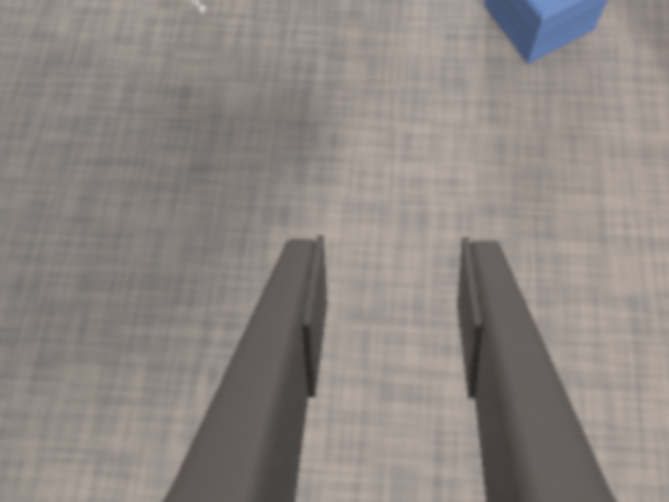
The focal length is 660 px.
From where the picture was taken, the surface at (x=103, y=37) is about 23.9 cm away.
From the viewpoint of this photo, the surface at (x=543, y=262) is 20.2 cm away.
The surface at (x=349, y=480) sits 19.2 cm from the camera.
The real-world distance between the surface at (x=543, y=262) and the surface at (x=449, y=492) is approximately 7.2 cm.
The estimated depth of the surface at (x=449, y=492) from the camera is 18.9 cm.
In camera coordinates, the surface at (x=657, y=278) has a depth of 19.7 cm.
The depth of the surface at (x=121, y=396) is 20.5 cm.
The distance between the camera and the surface at (x=490, y=62) comes out to 22.2 cm.
